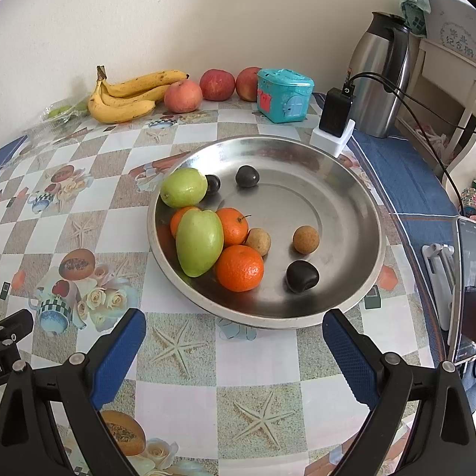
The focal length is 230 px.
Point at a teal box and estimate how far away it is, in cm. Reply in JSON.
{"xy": [284, 91], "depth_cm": 28.6}
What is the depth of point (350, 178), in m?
0.230
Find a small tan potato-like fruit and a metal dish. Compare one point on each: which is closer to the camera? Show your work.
Small tan potato-like fruit: at (307, 241), depth ≈ 19.9 cm
Metal dish: at (303, 187), depth ≈ 25.9 cm
Compare the depths: 19.9 < 25.9
Answer: small tan potato-like fruit
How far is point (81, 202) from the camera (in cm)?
25.2
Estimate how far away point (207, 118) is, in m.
0.349
